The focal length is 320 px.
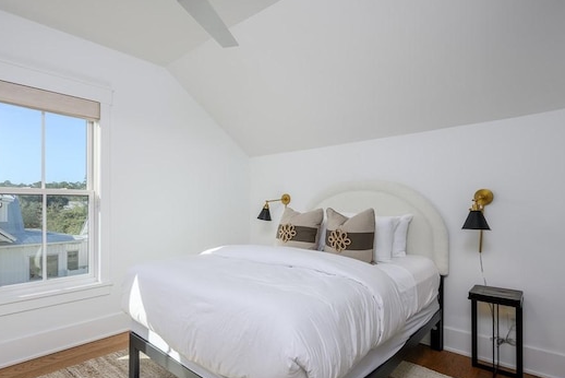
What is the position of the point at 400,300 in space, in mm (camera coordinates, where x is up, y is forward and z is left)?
(-633, 1825, -663)

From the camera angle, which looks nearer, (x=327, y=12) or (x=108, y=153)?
(x=327, y=12)

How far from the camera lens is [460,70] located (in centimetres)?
236

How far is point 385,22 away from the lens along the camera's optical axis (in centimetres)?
224

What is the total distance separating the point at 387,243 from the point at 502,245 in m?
0.81

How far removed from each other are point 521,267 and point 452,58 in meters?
1.56

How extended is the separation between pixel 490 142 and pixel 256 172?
101 inches

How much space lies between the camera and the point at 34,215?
2.47 metres

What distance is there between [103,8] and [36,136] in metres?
1.13

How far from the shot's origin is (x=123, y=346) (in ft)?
8.34

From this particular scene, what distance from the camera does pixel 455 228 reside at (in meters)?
2.71

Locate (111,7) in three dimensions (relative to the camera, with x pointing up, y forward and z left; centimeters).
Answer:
(131, 233, 124)

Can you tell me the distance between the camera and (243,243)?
416 cm

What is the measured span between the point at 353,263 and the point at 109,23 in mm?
2567

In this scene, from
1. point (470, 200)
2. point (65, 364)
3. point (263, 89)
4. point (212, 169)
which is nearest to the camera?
point (65, 364)

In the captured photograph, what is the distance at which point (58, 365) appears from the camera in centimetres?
220

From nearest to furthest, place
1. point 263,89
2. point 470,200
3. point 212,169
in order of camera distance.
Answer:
point 470,200 < point 263,89 < point 212,169

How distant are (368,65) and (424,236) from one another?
58.5 inches

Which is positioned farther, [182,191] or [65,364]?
[182,191]

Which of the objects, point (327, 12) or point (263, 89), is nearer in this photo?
point (327, 12)

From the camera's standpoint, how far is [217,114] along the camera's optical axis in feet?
12.3

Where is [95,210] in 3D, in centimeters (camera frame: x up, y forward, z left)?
(-19, 282, 169)

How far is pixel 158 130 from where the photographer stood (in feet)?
10.8
